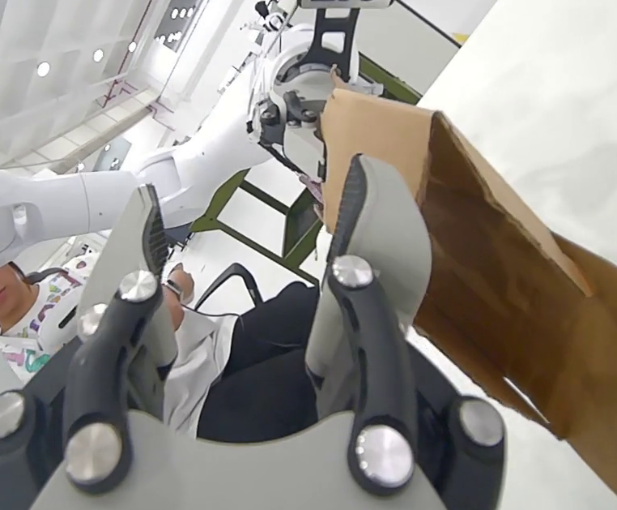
What is the distance between the camera and pixel (369, 348)?
7.8 centimeters

does pixel (53, 60) sit closer to the lens than pixel (93, 399) does
Reply YES or NO.
NO

What distance separates pixel (50, 225) from the camera?
46.9 centimeters

